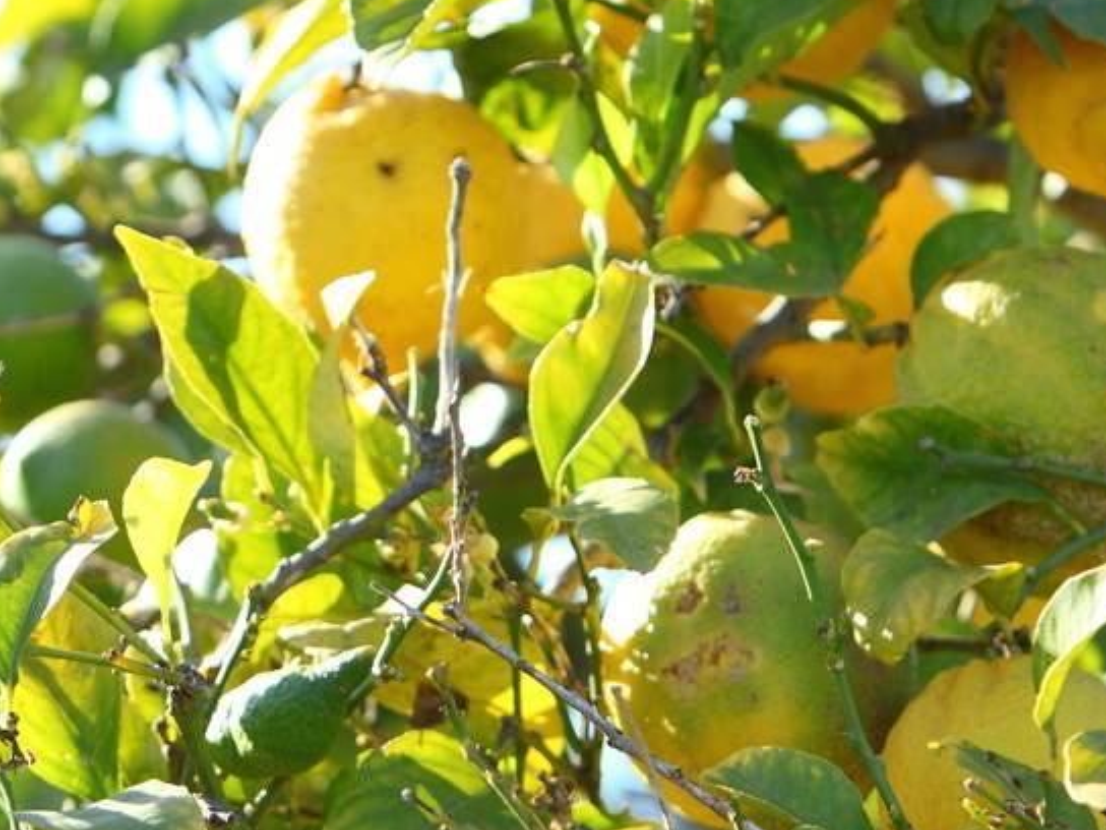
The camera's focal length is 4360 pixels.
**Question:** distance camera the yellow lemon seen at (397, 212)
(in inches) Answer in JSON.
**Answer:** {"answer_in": 38.5}

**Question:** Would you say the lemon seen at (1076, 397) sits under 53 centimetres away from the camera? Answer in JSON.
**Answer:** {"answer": false}

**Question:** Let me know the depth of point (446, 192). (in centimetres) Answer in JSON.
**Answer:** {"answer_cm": 97.8}

